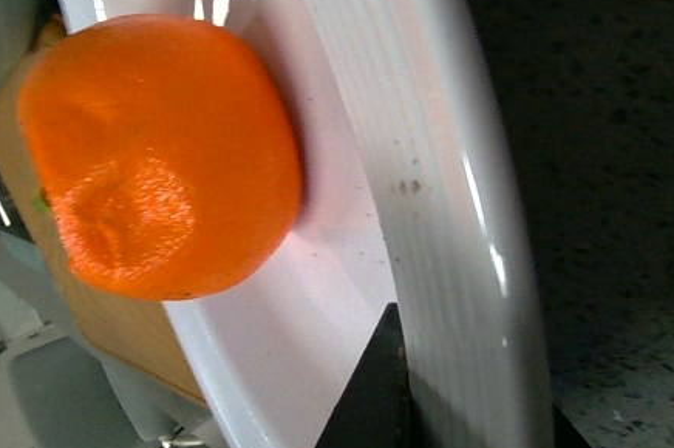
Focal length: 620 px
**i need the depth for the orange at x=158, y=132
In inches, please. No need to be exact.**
Looks like 5 in.

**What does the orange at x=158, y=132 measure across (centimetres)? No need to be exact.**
It measures about 6 cm.

